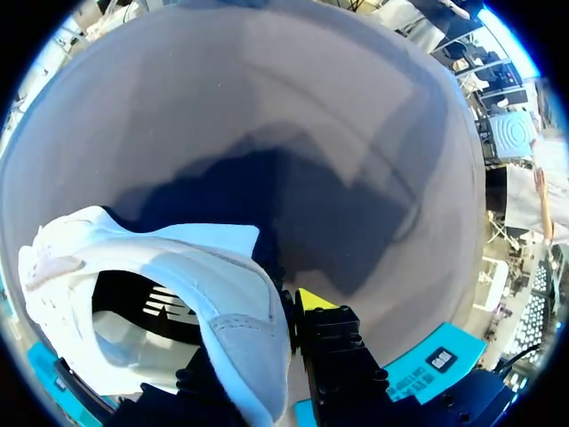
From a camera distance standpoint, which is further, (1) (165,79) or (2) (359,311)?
(2) (359,311)

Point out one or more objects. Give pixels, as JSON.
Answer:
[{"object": "shoe", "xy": [179, 267]}]

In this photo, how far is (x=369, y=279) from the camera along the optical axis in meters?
0.184

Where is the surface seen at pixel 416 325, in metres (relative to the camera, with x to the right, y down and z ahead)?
(0.228, 0.183, 0.221)

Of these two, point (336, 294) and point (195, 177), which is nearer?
point (195, 177)

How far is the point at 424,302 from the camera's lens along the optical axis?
21.9 cm

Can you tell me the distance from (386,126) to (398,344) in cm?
32.8

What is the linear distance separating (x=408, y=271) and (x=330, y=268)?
125 mm

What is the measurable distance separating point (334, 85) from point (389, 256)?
20.1 cm

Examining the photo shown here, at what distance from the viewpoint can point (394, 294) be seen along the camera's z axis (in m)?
0.197

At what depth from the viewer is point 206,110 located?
0.448 feet

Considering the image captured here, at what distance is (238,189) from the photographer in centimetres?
14.8

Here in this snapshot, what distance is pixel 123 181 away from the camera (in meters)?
0.123

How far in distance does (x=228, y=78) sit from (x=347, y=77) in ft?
0.435

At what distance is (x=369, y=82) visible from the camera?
0.171 metres

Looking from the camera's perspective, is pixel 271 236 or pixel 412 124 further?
pixel 412 124

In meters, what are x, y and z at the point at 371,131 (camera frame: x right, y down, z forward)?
(0.096, -0.094, 0.173)

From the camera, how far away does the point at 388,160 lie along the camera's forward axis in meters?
0.180
